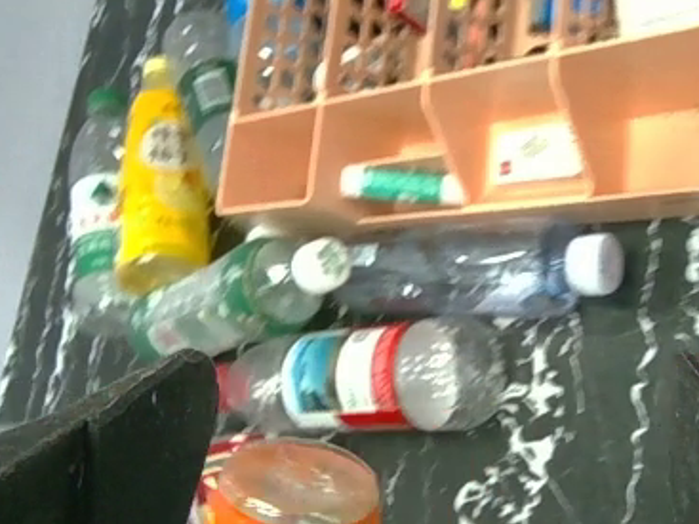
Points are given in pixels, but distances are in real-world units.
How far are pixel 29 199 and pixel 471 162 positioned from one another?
59.2 cm

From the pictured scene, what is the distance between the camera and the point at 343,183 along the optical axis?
50.8cm

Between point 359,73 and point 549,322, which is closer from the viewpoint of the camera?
point 549,322

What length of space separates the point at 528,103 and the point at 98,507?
0.390 meters

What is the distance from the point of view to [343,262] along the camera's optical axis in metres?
0.495

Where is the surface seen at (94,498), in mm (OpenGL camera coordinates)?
(-31, -29, -108)

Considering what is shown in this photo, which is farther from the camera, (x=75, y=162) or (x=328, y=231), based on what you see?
(x=75, y=162)

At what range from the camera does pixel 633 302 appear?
1.427ft

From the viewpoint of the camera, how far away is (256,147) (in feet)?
1.838

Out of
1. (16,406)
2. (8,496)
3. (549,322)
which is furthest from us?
(16,406)

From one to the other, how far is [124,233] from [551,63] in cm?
37.6

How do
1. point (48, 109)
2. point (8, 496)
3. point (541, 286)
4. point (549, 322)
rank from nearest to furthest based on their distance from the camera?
point (8, 496)
point (541, 286)
point (549, 322)
point (48, 109)

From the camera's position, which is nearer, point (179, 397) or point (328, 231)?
point (179, 397)

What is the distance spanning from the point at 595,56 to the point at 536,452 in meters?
0.219

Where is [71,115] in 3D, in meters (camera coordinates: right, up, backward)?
(-0.285, 0.153, -0.918)

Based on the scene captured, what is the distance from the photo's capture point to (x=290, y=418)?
1.710 feet

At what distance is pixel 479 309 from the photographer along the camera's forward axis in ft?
1.547

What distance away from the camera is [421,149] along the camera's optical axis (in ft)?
1.783

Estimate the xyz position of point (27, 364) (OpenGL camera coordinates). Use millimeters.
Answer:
(-305, -99, -850)

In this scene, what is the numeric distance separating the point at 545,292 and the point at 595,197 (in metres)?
0.057

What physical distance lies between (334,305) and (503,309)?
155 mm

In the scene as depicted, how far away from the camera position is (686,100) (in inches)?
16.50

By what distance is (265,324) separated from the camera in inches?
20.68
